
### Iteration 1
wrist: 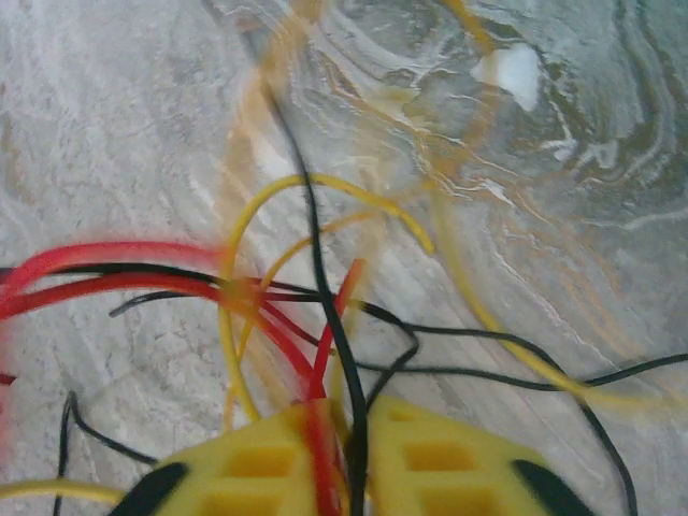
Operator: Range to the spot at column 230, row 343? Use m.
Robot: 0.126 m
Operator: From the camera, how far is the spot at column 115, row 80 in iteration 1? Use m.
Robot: 0.143 m

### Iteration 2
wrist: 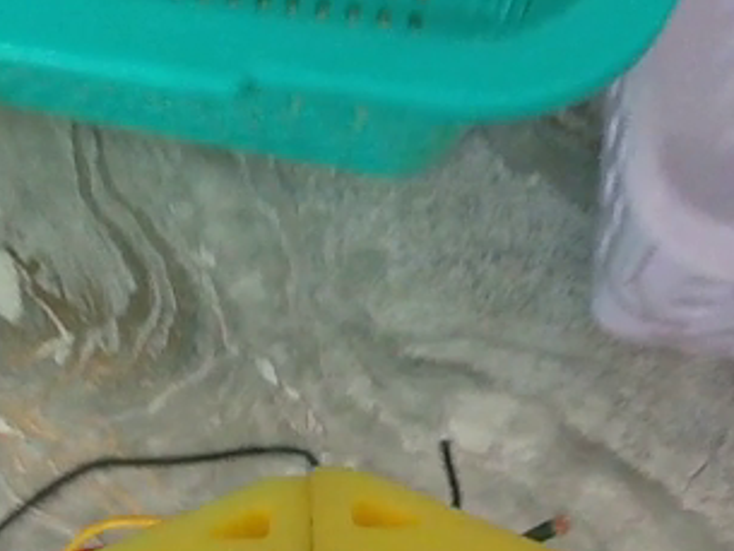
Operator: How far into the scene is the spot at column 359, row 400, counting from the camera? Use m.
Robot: 0.228 m
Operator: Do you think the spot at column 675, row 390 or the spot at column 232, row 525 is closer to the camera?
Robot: the spot at column 232, row 525

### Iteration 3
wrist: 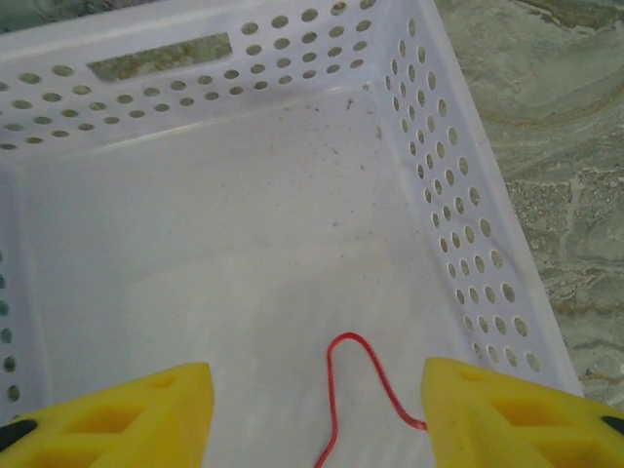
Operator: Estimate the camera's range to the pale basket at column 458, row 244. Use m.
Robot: 0.207 m
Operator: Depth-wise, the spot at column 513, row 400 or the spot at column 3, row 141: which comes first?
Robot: the spot at column 513, row 400

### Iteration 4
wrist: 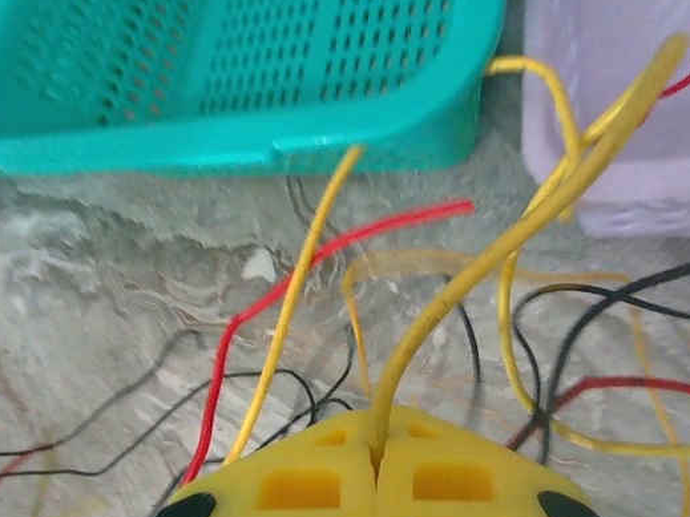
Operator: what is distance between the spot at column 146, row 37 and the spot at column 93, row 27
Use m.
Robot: 0.032 m
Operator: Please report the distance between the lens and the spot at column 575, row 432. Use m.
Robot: 0.185 m
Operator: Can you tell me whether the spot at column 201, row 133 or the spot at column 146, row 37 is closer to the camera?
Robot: the spot at column 201, row 133
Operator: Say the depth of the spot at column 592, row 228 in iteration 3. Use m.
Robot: 0.238 m
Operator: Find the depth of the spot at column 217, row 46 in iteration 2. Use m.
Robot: 0.140 m
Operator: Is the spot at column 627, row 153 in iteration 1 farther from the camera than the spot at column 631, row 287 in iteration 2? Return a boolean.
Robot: false
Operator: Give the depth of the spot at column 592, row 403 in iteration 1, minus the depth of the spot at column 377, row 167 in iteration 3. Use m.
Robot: -0.125 m
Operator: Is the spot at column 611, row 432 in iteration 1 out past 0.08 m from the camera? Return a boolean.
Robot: true
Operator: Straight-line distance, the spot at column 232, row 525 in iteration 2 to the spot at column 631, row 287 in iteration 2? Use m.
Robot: 0.132 m
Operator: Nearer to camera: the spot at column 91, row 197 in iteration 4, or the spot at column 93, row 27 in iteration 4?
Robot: the spot at column 93, row 27 in iteration 4
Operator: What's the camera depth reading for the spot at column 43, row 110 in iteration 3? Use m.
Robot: 0.194 m
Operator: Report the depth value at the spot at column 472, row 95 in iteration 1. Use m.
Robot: 0.127 m
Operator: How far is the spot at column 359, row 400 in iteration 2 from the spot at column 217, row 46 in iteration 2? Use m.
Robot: 0.110 m
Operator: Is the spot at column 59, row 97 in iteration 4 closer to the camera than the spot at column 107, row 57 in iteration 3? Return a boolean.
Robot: false
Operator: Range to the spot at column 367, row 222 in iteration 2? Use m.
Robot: 0.244 m
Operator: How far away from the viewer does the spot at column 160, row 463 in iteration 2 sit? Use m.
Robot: 0.222 m
